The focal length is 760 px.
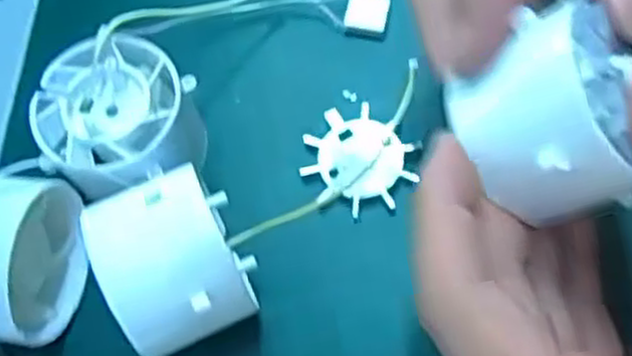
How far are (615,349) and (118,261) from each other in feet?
0.462

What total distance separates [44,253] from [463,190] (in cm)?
14.5

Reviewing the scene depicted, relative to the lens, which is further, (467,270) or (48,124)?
(48,124)

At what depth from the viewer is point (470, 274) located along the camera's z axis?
17.0 centimetres

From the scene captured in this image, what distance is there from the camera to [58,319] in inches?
9.75

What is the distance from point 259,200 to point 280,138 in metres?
0.025

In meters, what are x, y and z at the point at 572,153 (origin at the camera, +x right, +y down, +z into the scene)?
(0.059, -0.006, 0.176)

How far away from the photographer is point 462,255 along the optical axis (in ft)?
0.565

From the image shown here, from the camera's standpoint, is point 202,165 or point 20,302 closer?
point 20,302

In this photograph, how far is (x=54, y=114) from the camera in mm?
251

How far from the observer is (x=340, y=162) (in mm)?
264

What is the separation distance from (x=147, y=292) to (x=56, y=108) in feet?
0.245

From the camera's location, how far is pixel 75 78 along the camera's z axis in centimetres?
25.4

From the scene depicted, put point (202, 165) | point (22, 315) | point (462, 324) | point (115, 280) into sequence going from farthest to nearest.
point (202, 165) > point (22, 315) > point (115, 280) > point (462, 324)

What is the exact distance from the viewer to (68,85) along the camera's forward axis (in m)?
0.253

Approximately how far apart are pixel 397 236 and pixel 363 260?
0.046 ft

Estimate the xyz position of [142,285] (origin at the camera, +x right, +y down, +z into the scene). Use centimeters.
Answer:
(-5.0, 3.1, 21.7)

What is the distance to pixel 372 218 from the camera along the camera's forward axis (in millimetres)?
258

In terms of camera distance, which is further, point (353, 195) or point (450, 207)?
point (353, 195)

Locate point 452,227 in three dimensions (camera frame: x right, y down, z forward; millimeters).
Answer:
(32, 12, 176)

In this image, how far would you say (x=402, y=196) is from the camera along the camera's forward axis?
0.852 feet

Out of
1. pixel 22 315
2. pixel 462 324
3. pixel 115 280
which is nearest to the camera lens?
pixel 462 324

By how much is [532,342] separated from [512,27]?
79 mm
